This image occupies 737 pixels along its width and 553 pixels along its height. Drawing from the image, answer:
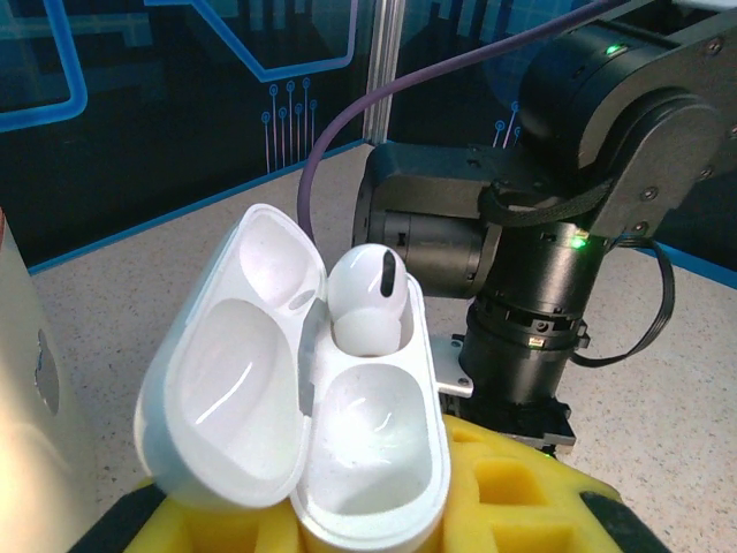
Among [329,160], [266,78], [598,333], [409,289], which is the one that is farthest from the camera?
[329,160]

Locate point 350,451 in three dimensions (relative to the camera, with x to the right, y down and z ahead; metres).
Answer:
(-0.002, 0.025, 0.063)

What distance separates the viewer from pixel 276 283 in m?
0.077

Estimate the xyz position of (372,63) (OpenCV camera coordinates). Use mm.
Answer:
(8, -405, 854)

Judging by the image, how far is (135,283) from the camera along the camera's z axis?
49.6 centimetres

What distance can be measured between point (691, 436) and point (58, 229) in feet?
2.334

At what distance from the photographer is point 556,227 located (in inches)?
7.76

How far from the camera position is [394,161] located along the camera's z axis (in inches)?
7.58

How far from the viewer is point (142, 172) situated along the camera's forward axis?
0.586m

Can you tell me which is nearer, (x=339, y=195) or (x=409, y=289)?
(x=409, y=289)

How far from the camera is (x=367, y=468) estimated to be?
6.1 centimetres

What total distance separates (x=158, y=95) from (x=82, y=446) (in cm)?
43.5

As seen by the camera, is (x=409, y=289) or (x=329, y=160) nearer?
(x=409, y=289)

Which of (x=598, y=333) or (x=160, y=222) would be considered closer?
(x=598, y=333)

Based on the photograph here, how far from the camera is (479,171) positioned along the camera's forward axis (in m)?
0.197

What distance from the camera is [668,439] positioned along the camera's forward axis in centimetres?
40.4

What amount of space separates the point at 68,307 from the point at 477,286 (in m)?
0.439

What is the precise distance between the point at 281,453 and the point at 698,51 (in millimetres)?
184

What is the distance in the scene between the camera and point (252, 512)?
55mm

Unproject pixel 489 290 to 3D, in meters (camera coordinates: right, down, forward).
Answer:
(0.061, 0.008, 0.227)

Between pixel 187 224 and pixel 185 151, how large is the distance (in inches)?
4.27

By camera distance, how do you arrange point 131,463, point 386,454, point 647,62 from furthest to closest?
point 131,463, point 647,62, point 386,454

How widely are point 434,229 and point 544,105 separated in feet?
0.235
